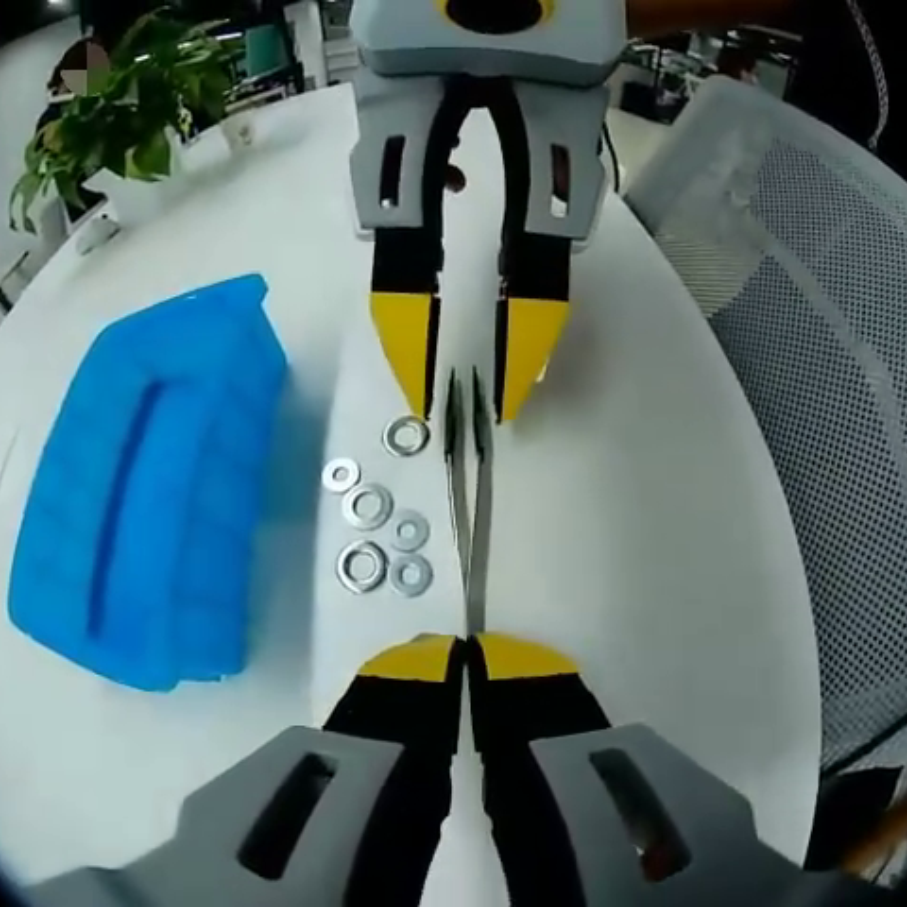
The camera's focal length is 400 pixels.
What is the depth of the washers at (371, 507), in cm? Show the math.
Real size ≈ 2.0 cm
Edge pixels: (342, 507), (392, 507)
Size in pixels = 392 − 342 = 50 px
Distance = focal length × real size ÷ size in pixels = 400 × 2.0 ÷ 50 = 16.0 cm
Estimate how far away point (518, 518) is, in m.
0.14
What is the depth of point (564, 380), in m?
0.17
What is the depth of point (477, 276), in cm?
21.6
